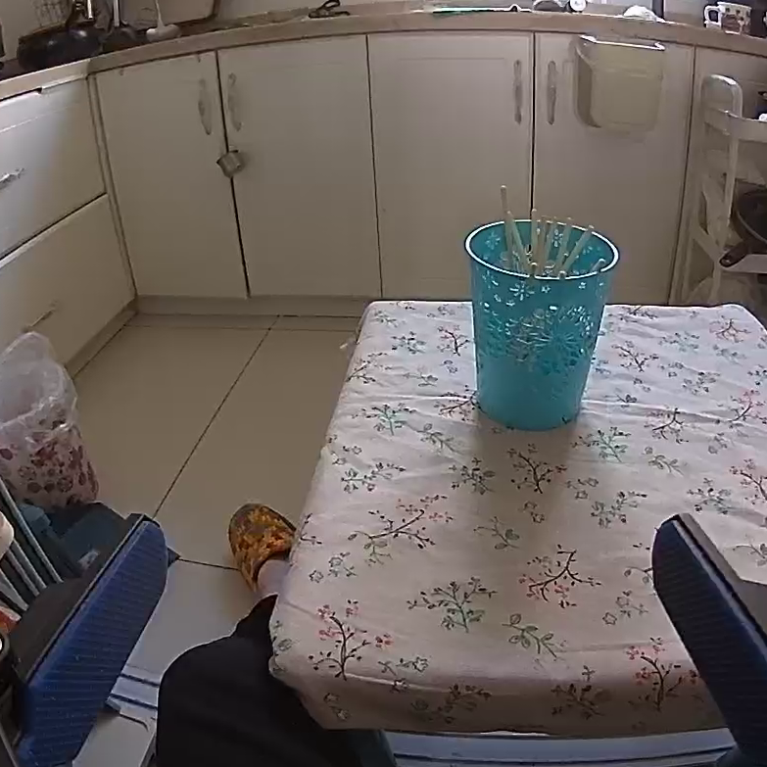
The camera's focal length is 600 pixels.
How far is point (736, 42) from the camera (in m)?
1.092
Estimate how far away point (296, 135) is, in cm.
136.7
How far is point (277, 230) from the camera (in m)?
1.505
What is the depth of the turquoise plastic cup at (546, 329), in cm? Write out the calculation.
Physical span ≈ 10.7 cm
Edge pixels: (473, 321), (598, 335)
Span in the image = sqrt((598 - 473)^2 + (335 - 321)^2) = 126 px
Distance = focal length * physical span / span in the image = 600 * 10.7 / 126 = 51.0 cm
